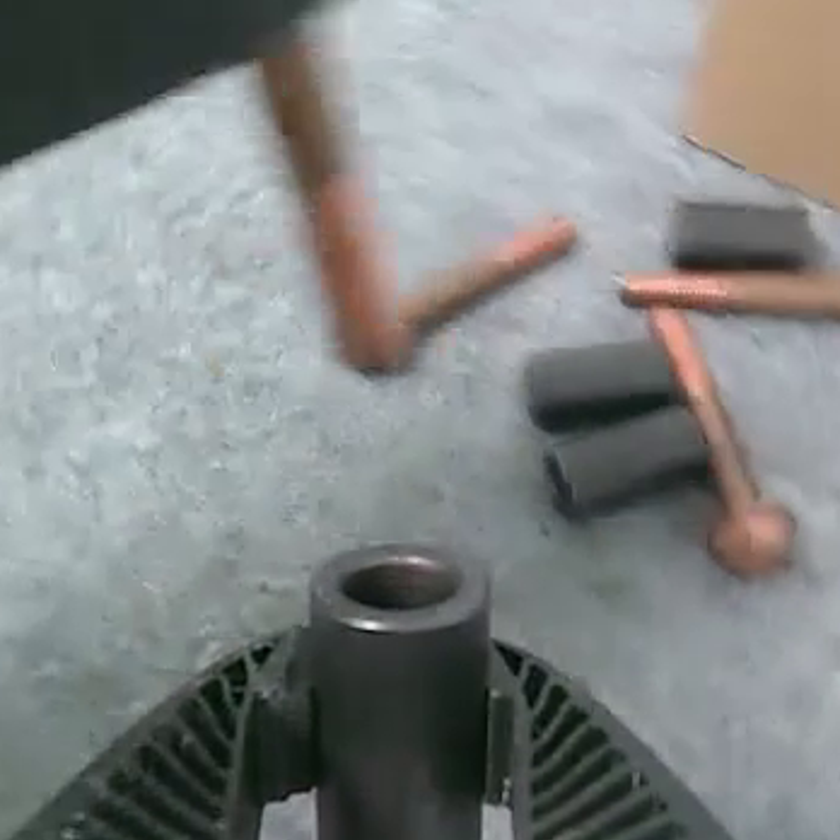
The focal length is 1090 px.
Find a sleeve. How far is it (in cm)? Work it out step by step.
Pixel: (397, 785)
Edges: (313, 724), (487, 730)
Span in the image = √((487 - 313)² + (730 - 724)²) = 174 px
Actual span ≈ 1.9 cm
Depth = focal length × actual span / span in the image = 1090 × 1.9 / 174 = 11.9 cm
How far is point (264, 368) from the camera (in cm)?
27.9
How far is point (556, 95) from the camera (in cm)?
33.3
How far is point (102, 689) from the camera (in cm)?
23.4
